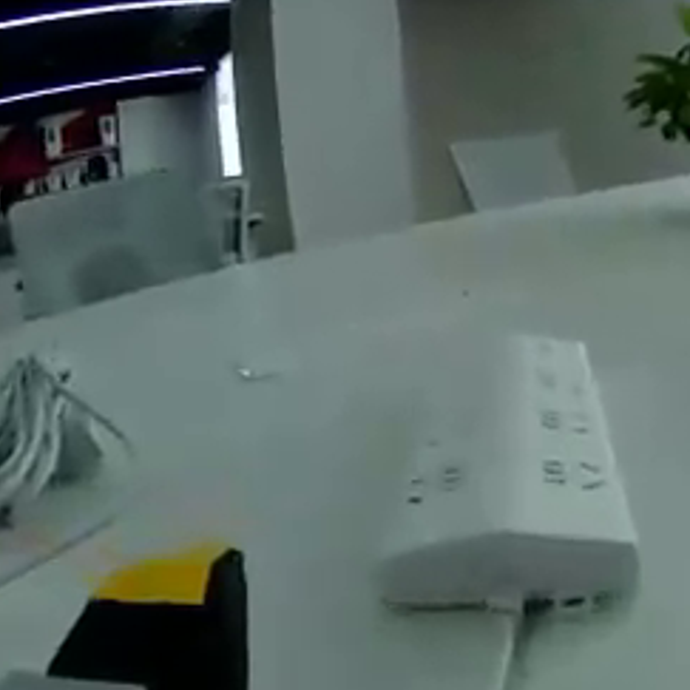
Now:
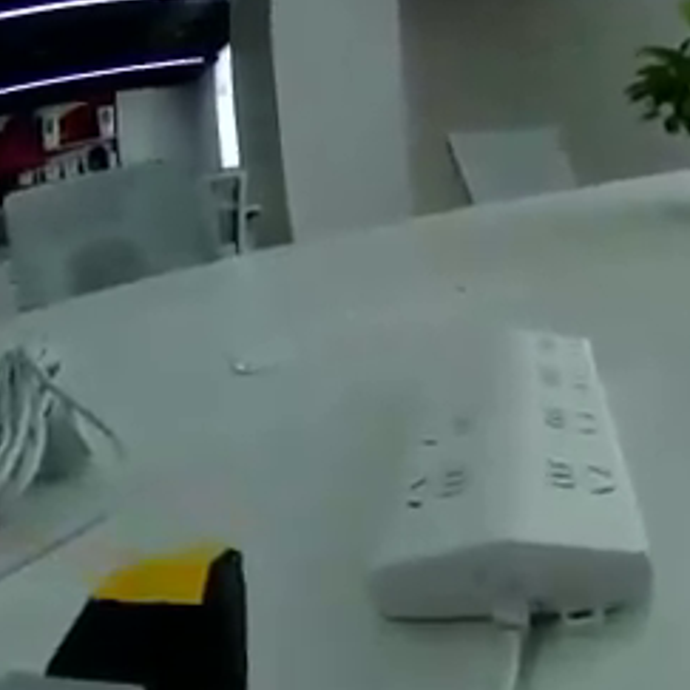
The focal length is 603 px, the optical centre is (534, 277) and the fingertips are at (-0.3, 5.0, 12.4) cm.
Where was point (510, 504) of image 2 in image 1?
[506, 499]
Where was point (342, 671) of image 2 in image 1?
[344, 658]
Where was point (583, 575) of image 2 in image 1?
[574, 564]
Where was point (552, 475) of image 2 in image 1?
[546, 472]
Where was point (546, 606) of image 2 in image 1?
[539, 594]
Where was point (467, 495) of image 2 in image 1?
[464, 490]
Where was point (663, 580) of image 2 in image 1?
[650, 570]
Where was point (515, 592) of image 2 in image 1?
[510, 582]
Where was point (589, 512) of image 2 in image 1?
[580, 505]
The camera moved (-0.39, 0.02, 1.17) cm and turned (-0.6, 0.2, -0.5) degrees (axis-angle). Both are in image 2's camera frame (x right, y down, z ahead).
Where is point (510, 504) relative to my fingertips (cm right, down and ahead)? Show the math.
In image 1: (506, 499)
Lens distortion: small
Without the rotation = (506, 499) rotated by (0.6, -0.2, 0.5) degrees = (502, 492)
Shift in y = 492 − 504 = -12 px
Pixels from centre = 492 − 277 = 215 px
Depth = (focal length × move down − pixels from centre × move ahead) / shift = (603 × 0.02 − 215 × 1.17) / (-12) = (12.06 − 251.55) / (-12) = -239.49 / (-12) = 20.0 cm
Right of the camera ≈ -0.8 cm
Down from the camera ≈ 7.9 cm
From the fingertips = (right, down, depth) − fingertips = (-0.8, 7.9, 20.0) − (-0.3, 5.0, 12.4) = (-0.5, 2.9, 7.6) cm
Between the fingers? no
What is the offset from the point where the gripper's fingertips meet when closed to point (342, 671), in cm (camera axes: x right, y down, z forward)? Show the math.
In image 1: (344, 658)
Lens distortion: too large to triangulate
Depth by eye ≈ 15.5 cm
Right of the camera ≈ -6.1 cm
Down from the camera ≈ 12.6 cm
From the fingertips = (right, down, depth) − fingertips = (-6.1, 12.6, 15.5) − (-0.3, 5.0, 12.4) = (-5.8, 7.6, 3.1) cm
Between the fingers? no
